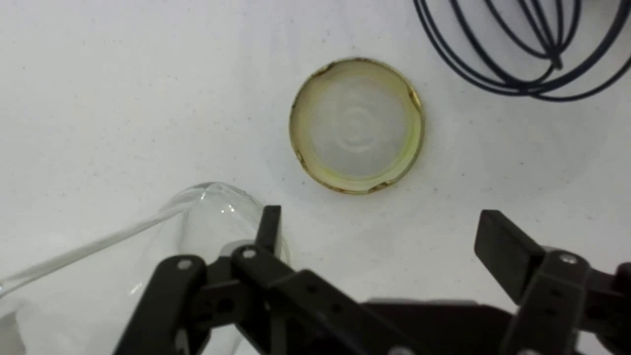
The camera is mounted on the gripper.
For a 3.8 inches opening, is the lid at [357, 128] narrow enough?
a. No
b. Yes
b
